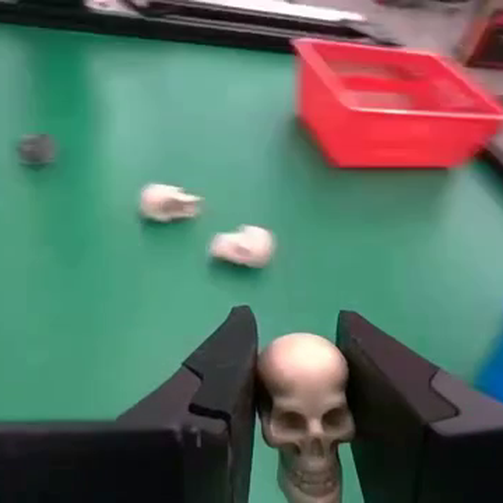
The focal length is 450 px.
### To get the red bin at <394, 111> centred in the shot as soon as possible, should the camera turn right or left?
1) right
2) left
1

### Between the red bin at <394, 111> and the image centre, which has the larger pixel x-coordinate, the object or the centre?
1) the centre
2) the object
2

